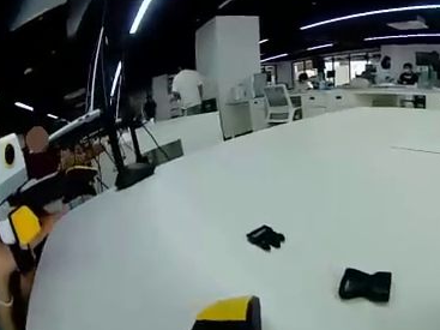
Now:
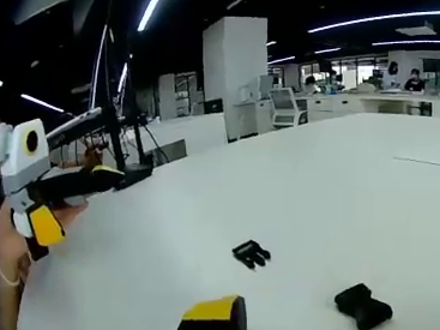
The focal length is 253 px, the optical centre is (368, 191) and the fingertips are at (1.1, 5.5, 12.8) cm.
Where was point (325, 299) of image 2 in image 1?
[335, 277]
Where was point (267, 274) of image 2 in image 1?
[281, 256]
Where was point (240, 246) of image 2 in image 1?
[254, 231]
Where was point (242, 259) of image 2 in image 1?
[257, 243]
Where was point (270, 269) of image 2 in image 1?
[284, 250]
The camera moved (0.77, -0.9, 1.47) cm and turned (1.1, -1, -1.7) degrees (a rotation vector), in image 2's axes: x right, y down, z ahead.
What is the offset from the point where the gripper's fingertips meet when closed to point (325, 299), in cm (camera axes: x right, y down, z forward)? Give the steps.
Same point in image 1: (335, 277)
Lens distortion: too large to triangulate
Depth by eye ≈ 14.2 cm
Right of the camera ≈ -2.6 cm
Down from the camera ≈ 6.5 cm
Offset = (right, down, depth) - fingertips = (-2.6, 6.5, 14.2) - (1.1, 5.5, 12.8) = (-3.7, 1.0, 1.4) cm
If I closed now, would that point be between the fingertips? maybe
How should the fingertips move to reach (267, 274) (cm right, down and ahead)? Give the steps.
Same point in image 1: (281, 256)
Lens distortion: too large to triangulate
Depth by eye ≈ 15.9 cm
Right of the camera ≈ -7.0 cm
Down from the camera ≈ 5.7 cm
Offset = (right, down, depth) - fingertips = (-7.0, 5.7, 15.9) - (1.1, 5.5, 12.8) = (-8.1, 0.2, 3.1) cm
If I closed now, would that point be between the fingertips? no
